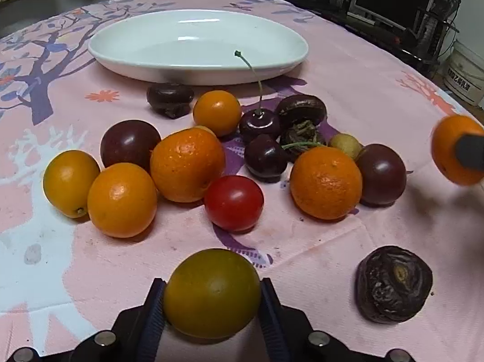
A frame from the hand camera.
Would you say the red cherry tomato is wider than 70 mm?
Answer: no
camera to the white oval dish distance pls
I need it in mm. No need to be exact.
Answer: ~302 mm
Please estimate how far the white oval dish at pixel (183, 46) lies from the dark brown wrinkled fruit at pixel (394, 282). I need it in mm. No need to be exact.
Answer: ~336 mm
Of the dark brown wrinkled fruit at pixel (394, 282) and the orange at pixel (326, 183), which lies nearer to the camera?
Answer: the dark brown wrinkled fruit
